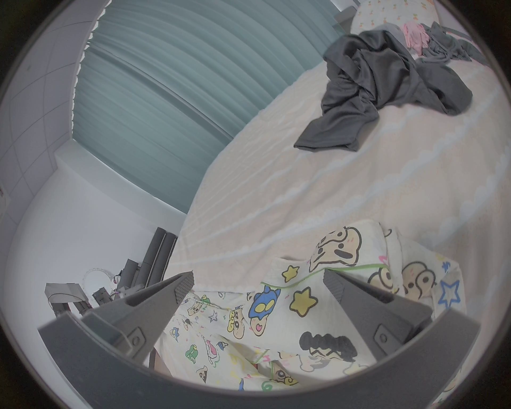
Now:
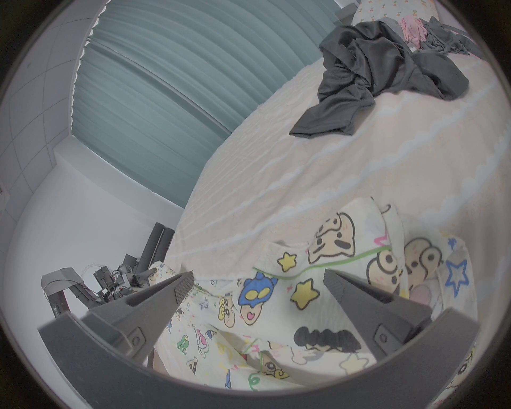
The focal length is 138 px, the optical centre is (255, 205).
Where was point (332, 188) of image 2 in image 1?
[338, 207]
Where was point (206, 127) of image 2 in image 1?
[207, 132]
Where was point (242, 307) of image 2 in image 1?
[251, 319]
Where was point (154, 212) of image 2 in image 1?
[156, 217]
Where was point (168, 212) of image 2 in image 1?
[170, 217]
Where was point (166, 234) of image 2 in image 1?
[168, 239]
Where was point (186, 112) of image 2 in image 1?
[187, 117]
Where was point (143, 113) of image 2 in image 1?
[144, 118]
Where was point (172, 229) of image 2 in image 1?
[174, 235]
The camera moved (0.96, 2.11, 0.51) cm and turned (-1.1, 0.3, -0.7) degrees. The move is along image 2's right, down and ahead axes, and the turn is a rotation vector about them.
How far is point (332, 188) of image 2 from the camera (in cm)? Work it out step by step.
Match in image 1: (338, 207)
Lens distortion: too large to triangulate
Estimated depth: about 15.0 cm
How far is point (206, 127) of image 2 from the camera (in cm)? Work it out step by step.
Match in image 1: (207, 132)
Lens distortion: too large to triangulate
Estimated depth: about 131.0 cm
